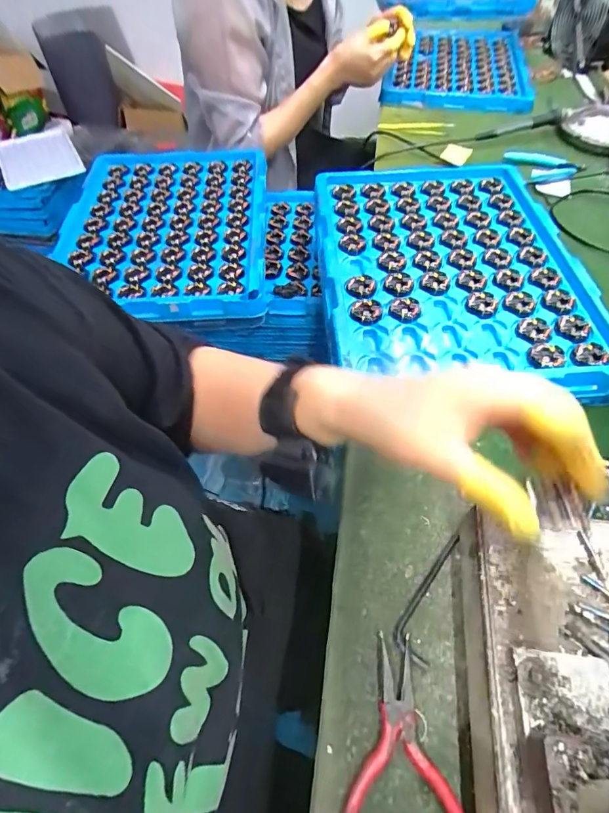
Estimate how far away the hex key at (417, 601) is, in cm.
30.1
